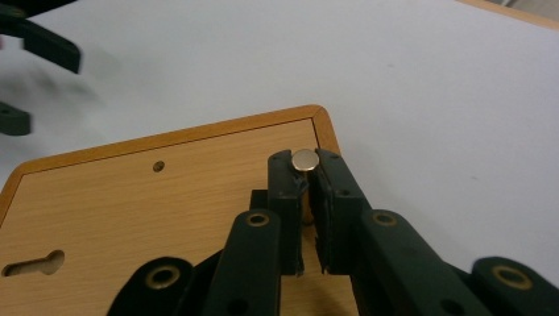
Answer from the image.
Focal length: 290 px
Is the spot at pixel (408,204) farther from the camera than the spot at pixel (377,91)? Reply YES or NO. NO.
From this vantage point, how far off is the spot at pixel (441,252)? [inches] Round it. 6 inches.
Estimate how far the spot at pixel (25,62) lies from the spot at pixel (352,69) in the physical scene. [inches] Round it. 12 inches.
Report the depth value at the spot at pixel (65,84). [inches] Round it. 10 inches.
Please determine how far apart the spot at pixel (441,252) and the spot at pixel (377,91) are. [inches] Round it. 5 inches.
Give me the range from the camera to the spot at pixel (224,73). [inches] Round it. 10 inches.
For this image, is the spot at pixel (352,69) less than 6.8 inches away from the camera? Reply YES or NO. NO.
